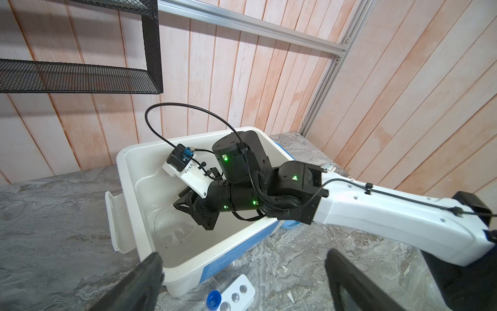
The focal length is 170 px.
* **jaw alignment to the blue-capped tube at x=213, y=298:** Left 3.1 cm; down 12.9 cm.
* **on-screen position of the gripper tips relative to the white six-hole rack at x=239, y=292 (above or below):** Above.
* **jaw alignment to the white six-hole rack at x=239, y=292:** Left 0.5 cm; down 23.7 cm.
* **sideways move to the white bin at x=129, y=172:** Left 18.2 cm.
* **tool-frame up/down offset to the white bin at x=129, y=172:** Down 5.5 cm.
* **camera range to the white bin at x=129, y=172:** 28.3 cm.
